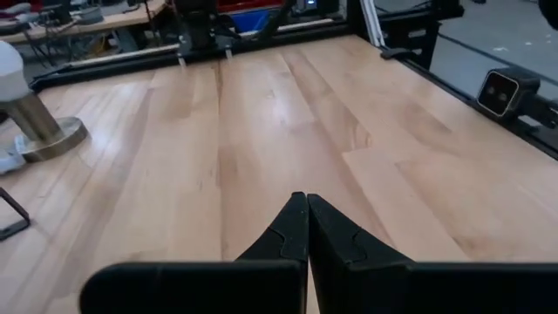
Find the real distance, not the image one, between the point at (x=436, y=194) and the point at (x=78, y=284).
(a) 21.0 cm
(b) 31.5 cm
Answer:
b
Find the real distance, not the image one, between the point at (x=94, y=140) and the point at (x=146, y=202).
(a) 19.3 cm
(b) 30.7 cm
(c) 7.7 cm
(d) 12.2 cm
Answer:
a
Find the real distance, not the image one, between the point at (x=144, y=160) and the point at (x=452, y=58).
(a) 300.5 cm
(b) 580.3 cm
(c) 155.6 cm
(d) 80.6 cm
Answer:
a
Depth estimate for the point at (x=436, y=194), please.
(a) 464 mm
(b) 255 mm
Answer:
b
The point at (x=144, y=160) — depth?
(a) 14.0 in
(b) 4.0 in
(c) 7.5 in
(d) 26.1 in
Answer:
a
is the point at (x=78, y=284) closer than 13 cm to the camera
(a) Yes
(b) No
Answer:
b
